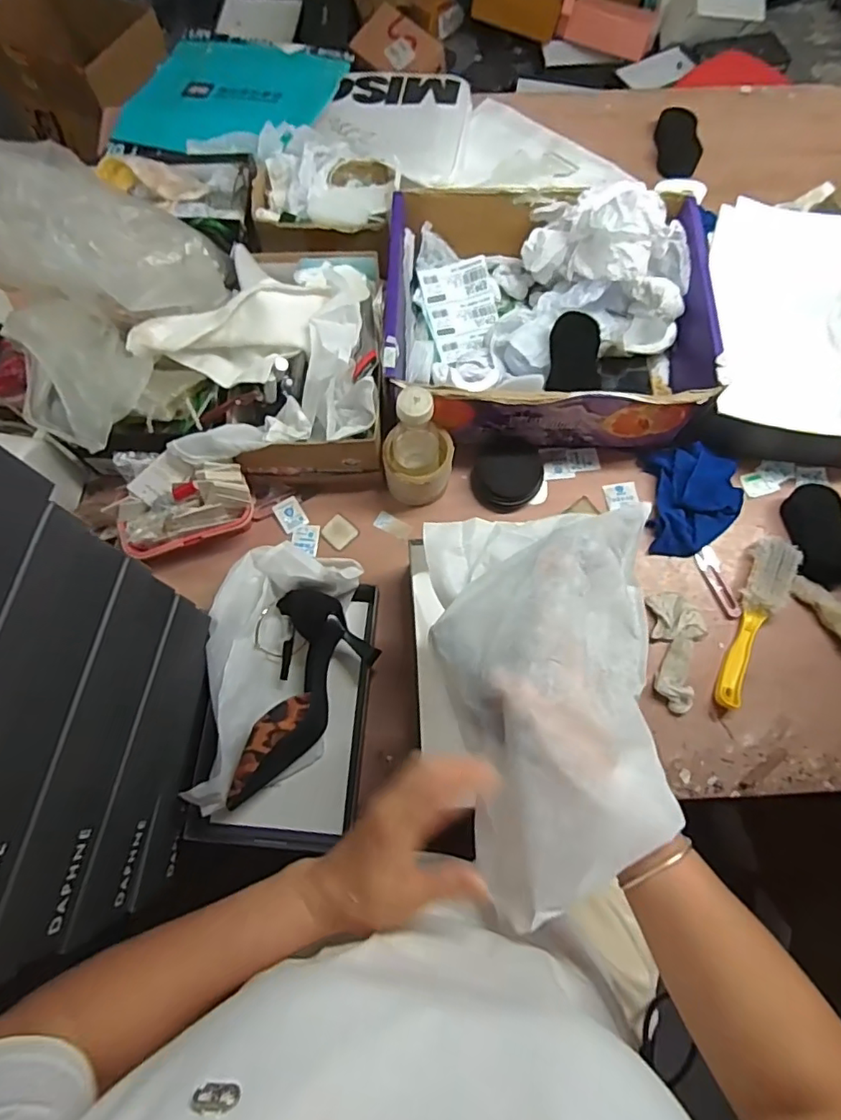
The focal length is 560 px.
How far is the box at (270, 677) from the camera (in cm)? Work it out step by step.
Edges: (292, 543), (258, 847)
Actual size parallel to the image plane ≈ 35.7 cm
Size in the image = √((292 − 258)² + (847 − 543)²) = 306 px
Distance = focal length × actual size ÷ size in the image = 560 × 35.7 ÷ 306 = 65.3 cm
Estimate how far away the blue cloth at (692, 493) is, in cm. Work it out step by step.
Edges: (692, 443), (692, 556)
Actual size parallel to the image plane ≈ 15.0 cm
Size in the image = 556 − 443 = 113 px
Distance = focal length × actual size ÷ size in the image = 560 × 15.0 ÷ 113 = 74.3 cm
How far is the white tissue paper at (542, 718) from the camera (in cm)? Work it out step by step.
Edges: (532, 540), (579, 901)
Actual size parallel to the image plane ≈ 28.4 cm
Size in the image = √((579 − 532)² + (901 − 540)²) = 364 px
Distance = focal length × actual size ÷ size in the image = 560 × 28.4 ÷ 364 = 43.7 cm
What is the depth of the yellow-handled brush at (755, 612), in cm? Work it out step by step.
Edges: (780, 538), (734, 711)
Actual size parallel to the image plane ≈ 22.2 cm
Size in the image = √((780 − 734)² + (711 − 538)²) = 179 px
Distance = focal length × actual size ÷ size in the image = 560 × 22.2 ÷ 179 = 69.5 cm
